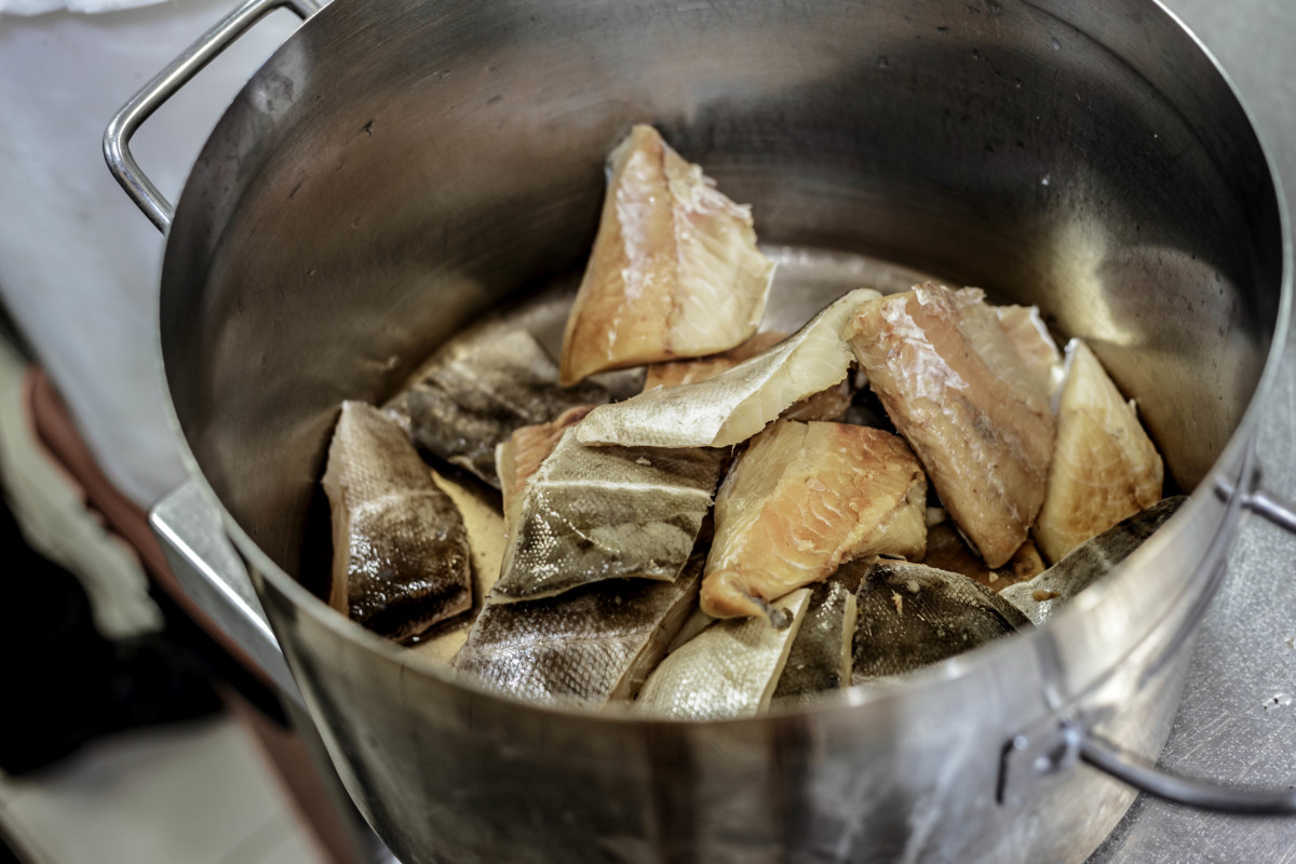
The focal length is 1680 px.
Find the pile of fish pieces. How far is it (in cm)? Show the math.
Location: (739, 475)
Edge pixels: (331, 495), (1153, 456)
Apparent size = sqrt((1153 - 331)^2 + (495 - 456)^2) = 823 px
Real size ≈ 30.8 cm
Depth = focal length * real size / apparent size = 1680 * 30.8 / 823 = 62.9 cm
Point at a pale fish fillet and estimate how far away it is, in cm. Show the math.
Location: (733, 391)
Edge pixels: (583, 443), (879, 296)
Apparent size = sqrt((879 - 583)^2 + (443 - 296)^2) = 330 px
Real size ≈ 12.2 cm
Depth = focal length * real size / apparent size = 1680 * 12.2 / 330 = 62.1 cm
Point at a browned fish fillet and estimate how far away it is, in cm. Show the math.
Location: (960, 409)
Edge pixels: (901, 293), (1025, 537)
Apparent size = sqrt((1025 - 901)^2 + (537 - 293)^2) = 274 px
Real size ≈ 10.3 cm
Depth = focal length * real size / apparent size = 1680 * 10.3 / 274 = 63.2 cm
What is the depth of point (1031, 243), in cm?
72.9
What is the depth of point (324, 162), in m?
0.672
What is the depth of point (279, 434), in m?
0.674
